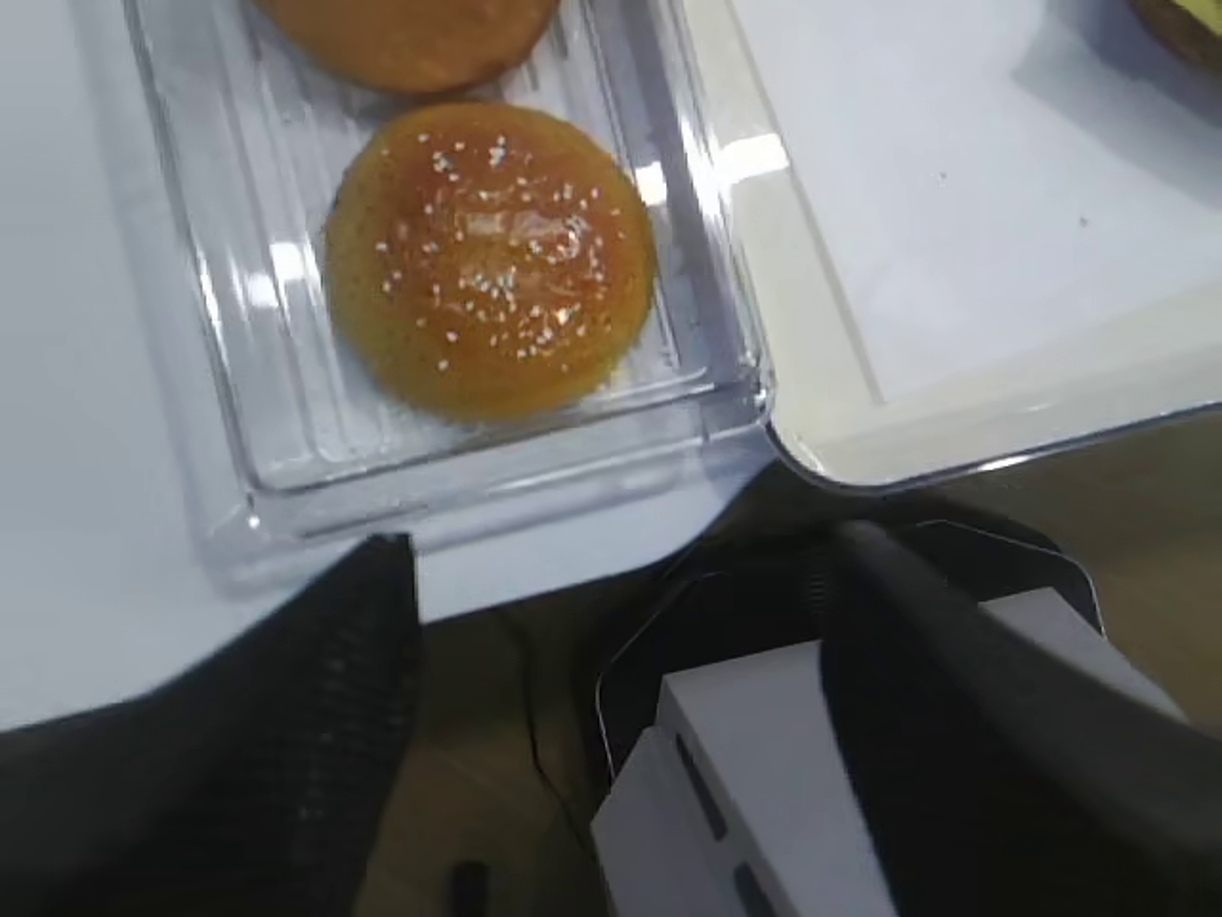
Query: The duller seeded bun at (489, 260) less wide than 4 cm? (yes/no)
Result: no
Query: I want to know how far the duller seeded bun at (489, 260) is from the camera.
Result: ~220 mm
